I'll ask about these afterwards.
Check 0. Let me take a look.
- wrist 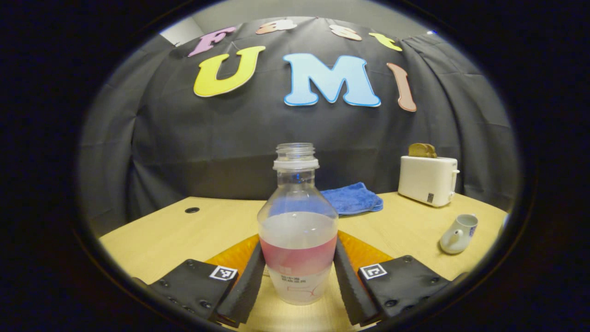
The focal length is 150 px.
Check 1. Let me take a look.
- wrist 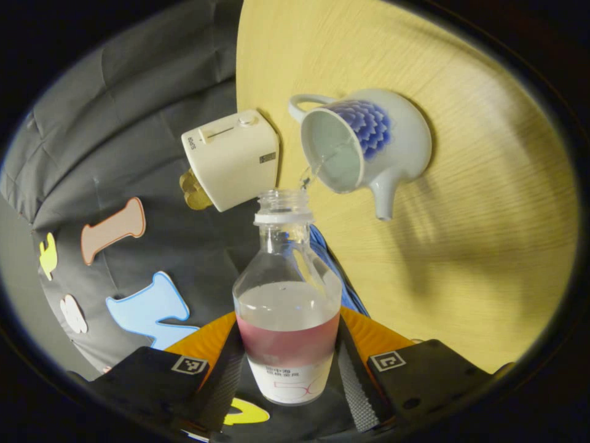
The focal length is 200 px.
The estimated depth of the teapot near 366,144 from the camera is 0.096 meters.
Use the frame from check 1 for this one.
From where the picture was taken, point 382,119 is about 0.095 meters away.
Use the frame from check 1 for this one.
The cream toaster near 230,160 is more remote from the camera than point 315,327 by 0.217 meters.
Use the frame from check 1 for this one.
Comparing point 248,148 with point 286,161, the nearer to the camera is point 248,148.
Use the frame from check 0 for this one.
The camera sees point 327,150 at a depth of 0.517 meters.
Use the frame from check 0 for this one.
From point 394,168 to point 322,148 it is 0.339 meters.
